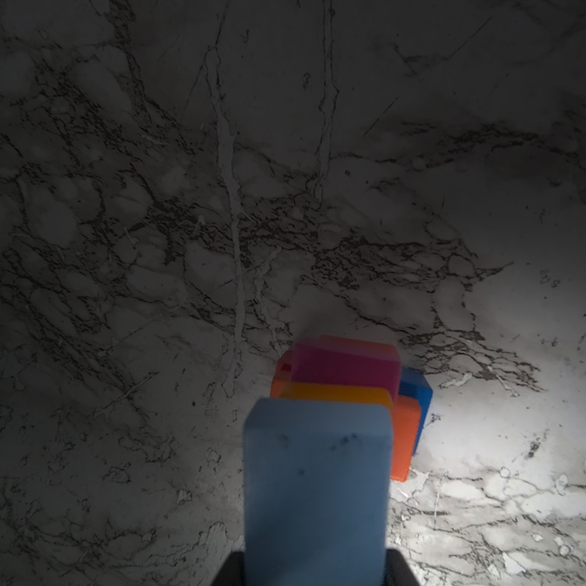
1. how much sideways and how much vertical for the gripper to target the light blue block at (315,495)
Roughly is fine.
Move 0 cm to the right and 3 cm up.
